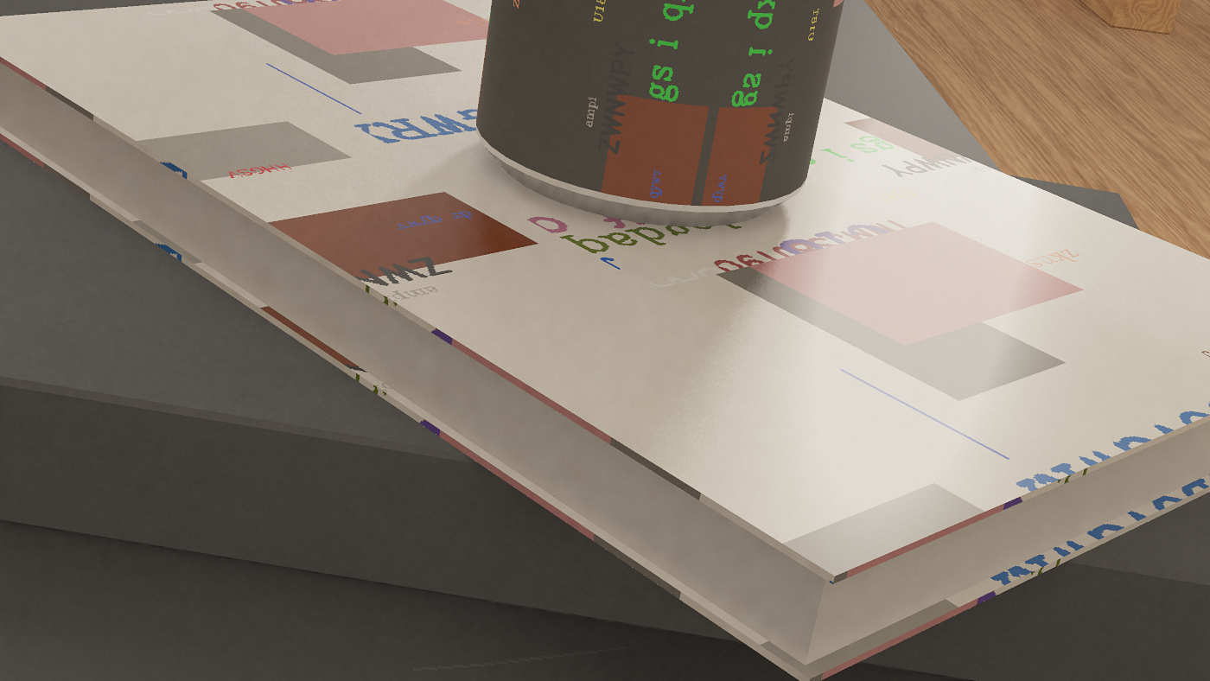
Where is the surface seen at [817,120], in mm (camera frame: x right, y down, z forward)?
(33, -34, 290)

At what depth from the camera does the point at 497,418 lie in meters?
0.23

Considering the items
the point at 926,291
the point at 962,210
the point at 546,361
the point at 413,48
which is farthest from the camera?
the point at 413,48

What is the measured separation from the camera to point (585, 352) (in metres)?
0.24

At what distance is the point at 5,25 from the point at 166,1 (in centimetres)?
15.5

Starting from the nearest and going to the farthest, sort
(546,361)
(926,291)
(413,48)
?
(546,361) → (926,291) → (413,48)

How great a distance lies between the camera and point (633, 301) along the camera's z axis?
254mm

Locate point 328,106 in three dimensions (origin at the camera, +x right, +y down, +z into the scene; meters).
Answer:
(-0.045, -0.038, 0.307)

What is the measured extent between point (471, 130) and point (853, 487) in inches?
4.63

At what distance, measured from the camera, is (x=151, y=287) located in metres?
0.27

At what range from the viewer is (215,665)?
0.735ft

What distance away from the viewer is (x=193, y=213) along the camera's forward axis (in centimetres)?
27.5

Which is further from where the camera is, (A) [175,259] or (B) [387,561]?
(A) [175,259]

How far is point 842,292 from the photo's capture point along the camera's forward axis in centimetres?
26.8

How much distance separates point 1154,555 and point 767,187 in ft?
0.26

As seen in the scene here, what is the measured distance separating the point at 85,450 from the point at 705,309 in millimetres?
83

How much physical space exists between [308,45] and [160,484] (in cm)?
11.9

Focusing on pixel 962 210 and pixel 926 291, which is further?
pixel 962 210

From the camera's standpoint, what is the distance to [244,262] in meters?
0.27

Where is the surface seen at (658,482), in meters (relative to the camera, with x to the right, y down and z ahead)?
(0.006, 0.016, 0.215)

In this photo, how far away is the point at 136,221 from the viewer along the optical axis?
28.5cm

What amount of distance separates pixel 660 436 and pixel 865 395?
0.03 meters

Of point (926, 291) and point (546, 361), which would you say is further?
point (926, 291)
